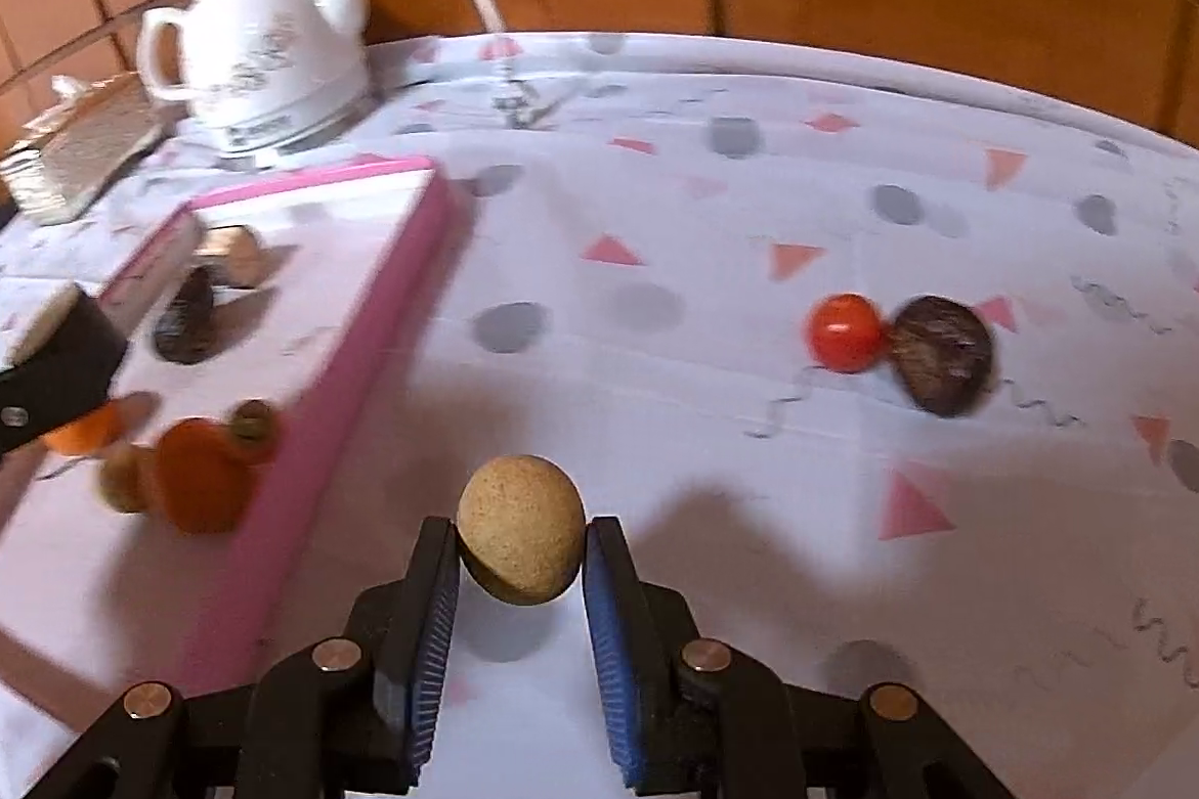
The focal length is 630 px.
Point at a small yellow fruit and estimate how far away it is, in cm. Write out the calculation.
Location: (518, 503)
Endpoints: (521, 455), (521, 604)
Size in pixels = 604 - 455 = 149 px
Real size ≈ 2.8 cm
Depth = focal length * real size / size in pixels = 630 * 2.8 / 149 = 11.8 cm
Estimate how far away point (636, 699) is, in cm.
7.2
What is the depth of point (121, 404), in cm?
26.5
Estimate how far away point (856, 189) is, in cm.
29.1
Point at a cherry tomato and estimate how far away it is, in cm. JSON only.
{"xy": [842, 333], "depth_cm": 20.3}
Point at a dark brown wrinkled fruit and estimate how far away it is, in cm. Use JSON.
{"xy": [939, 342], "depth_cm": 17.8}
